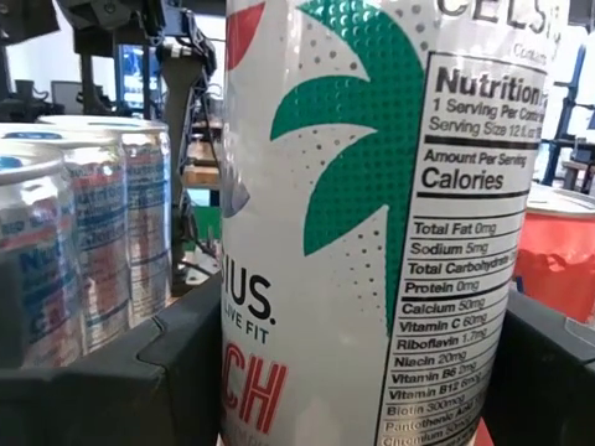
Subtracting the depth of the surface at <22, 337> from that of the surface at <92, 145> gives 5 centimetres.
Measured in 3D, the distance from the surface at <232, 248> to the surface at <92, 145> is 8 centimetres.
From where the picture was taken, the surface at <337, 311> is about 6 centimetres away.
In camera coordinates, the surface at <150, 336> has a depth of 7 centimetres.
Looking through the camera, the surface at <232, 248> is about 7 centimetres away.
As far as I can tell, the surface at <107, 352> is 6 centimetres from the camera.
In camera coordinates, the surface at <381, 421> has a depth of 6 centimetres.
